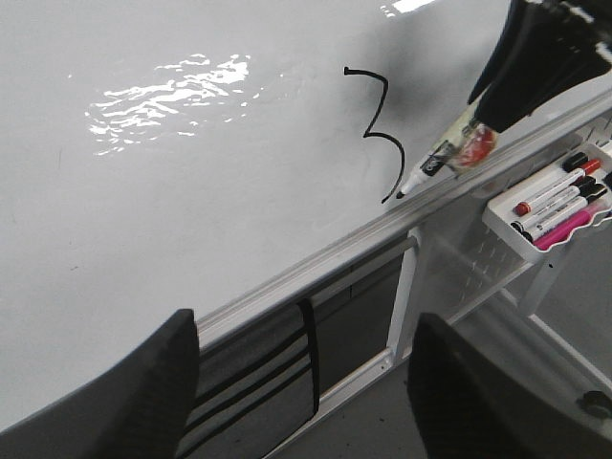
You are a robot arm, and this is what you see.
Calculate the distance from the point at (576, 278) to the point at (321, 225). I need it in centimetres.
120.1 centimetres.

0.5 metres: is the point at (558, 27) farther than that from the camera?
No.

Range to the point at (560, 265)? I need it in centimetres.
95.6 centimetres.

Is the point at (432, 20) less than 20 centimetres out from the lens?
No.

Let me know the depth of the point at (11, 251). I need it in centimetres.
25.4 centimetres.

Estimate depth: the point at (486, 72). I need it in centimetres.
30.1 centimetres.

